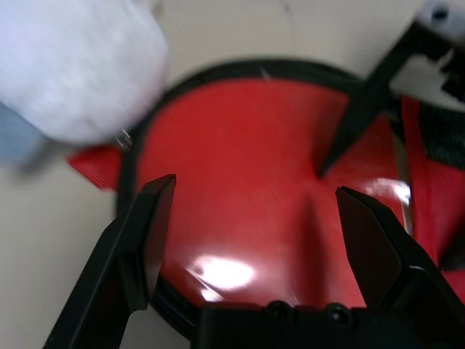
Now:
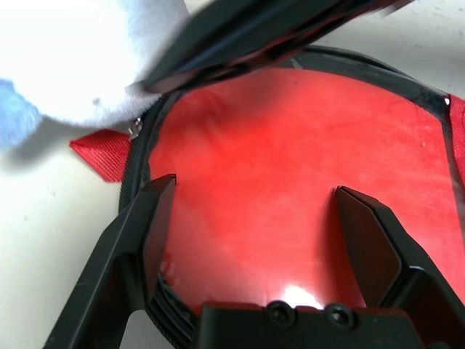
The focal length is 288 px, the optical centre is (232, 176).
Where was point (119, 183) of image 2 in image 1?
[111, 189]
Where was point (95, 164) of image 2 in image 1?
[89, 175]
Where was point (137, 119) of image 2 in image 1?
[124, 134]
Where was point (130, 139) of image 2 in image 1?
[118, 152]
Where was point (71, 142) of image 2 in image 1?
[67, 158]
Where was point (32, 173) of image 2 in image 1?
[35, 185]
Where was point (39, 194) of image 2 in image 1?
[42, 203]
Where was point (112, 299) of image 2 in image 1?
on the gripper
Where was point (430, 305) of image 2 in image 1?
on the gripper
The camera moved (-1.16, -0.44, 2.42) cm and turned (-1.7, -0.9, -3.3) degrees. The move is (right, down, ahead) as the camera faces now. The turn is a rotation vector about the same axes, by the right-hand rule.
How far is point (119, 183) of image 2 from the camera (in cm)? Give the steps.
Same point in image 1: (111, 189)
Lens distortion: small
With the camera's turn undone = (111, 189) rotated by (1.7, 0.9, 3.3) degrees = (116, 174)
Shift in y = 174 - 183 = -9 px, too small to triangulate
Depth ≈ 13.9 cm
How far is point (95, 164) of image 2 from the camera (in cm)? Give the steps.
Same point in image 1: (89, 175)
Lens distortion: small
With the camera's turn undone = (89, 175) rotated by (1.7, 0.9, 3.3) degrees = (95, 158)
Shift in y = 158 - 164 = -6 px, too small to triangulate
Depth ≈ 13.7 cm
